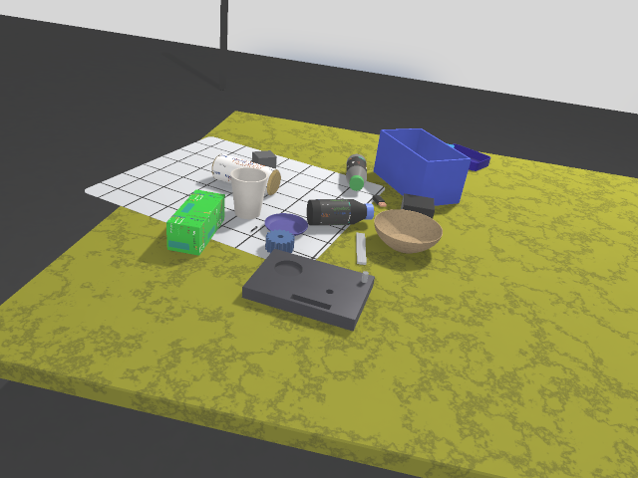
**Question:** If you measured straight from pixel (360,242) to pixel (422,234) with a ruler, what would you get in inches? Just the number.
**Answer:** 4.8

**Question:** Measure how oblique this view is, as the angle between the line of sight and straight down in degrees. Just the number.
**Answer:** 60

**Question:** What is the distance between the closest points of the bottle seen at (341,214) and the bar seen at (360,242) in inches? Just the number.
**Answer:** 0.9

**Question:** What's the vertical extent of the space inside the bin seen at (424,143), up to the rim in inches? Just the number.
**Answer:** 3.8

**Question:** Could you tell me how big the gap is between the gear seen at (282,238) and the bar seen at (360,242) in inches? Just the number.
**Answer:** 4.2

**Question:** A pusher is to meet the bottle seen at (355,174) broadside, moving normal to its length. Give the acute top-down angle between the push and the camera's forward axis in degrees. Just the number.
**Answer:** 87

